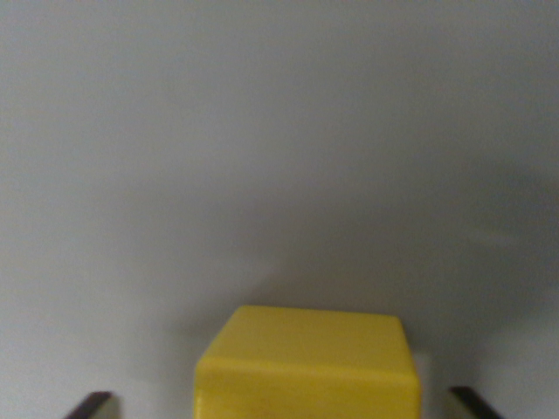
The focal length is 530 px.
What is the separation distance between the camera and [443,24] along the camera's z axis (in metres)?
0.132

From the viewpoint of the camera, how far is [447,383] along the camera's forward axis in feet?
0.459

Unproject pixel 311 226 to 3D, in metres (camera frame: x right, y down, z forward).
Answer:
(0.007, 0.003, 0.140)

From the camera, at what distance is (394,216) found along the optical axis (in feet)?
0.450

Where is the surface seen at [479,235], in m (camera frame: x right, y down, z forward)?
(0.049, 0.005, 0.135)

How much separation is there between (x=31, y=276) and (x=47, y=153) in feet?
0.113

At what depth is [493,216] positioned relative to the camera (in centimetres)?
13.5

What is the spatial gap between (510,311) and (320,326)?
49mm

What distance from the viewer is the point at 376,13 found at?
0.438 feet

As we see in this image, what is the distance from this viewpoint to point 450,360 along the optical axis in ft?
0.455

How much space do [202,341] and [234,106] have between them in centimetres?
6.4

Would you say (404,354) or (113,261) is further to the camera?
(113,261)

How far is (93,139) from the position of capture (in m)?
0.144

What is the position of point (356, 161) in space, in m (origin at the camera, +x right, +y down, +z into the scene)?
(0.019, -0.014, 0.137)

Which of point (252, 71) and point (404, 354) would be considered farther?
point (252, 71)

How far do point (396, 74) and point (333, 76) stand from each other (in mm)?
16

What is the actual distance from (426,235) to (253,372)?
59 mm

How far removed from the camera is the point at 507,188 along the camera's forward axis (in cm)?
13.4

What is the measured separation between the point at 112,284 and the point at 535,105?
119mm

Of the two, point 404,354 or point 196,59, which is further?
point 196,59

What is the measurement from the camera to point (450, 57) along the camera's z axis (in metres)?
0.132
